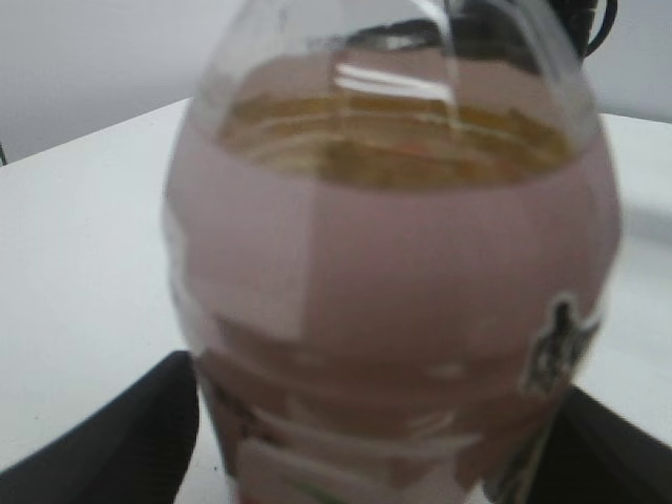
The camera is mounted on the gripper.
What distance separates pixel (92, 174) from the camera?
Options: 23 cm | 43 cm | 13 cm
43 cm
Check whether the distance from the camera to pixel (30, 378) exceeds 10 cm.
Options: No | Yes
Yes
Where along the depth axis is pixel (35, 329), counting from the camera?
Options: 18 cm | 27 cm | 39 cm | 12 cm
27 cm
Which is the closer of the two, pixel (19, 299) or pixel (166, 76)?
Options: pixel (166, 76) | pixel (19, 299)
pixel (19, 299)
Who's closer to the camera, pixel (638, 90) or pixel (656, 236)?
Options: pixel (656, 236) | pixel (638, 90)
pixel (656, 236)
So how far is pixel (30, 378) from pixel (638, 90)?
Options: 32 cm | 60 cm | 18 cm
60 cm
